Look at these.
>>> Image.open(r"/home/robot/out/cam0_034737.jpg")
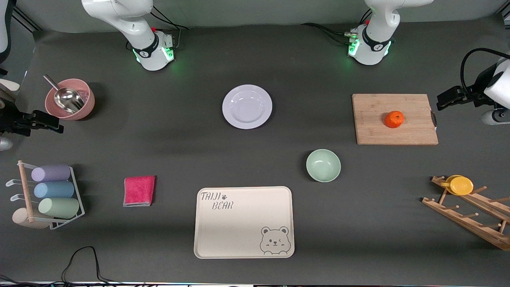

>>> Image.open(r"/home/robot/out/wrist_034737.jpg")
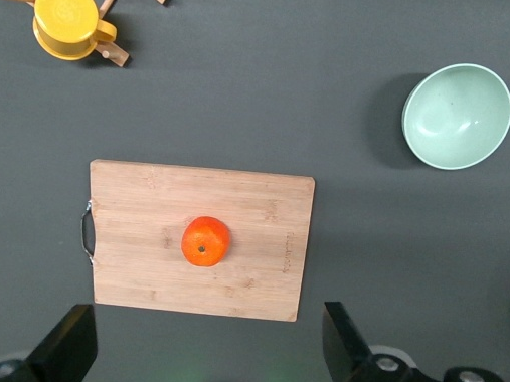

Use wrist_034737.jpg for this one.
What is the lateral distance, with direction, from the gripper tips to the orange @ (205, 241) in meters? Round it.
left: 0.03 m
